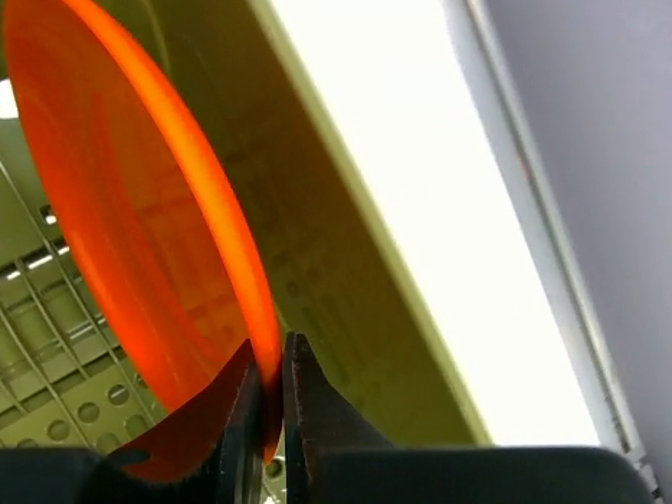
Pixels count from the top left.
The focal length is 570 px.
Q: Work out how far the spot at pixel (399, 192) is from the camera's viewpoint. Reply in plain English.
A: The depth is 35.6cm.
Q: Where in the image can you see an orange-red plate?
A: (137, 212)
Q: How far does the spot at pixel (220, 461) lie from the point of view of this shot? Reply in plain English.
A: Its depth is about 7.1cm.
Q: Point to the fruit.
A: This photo doesn't show any fruit.
